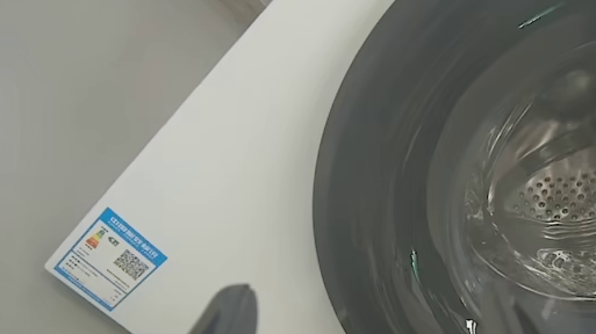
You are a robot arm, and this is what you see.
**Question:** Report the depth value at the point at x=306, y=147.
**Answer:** ~17.7 in

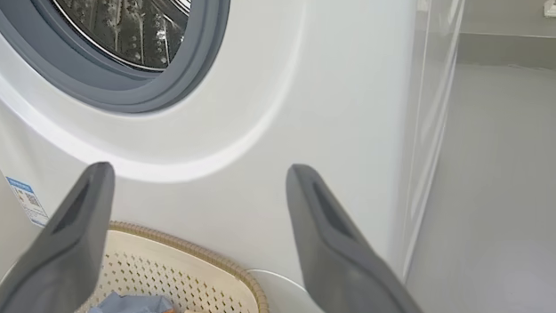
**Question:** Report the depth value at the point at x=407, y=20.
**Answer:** ~10.8 in

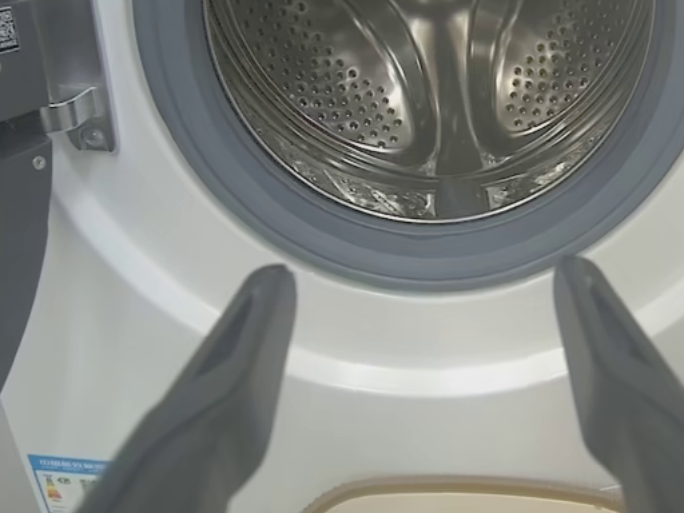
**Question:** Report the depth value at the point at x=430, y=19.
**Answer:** ~26.5 in

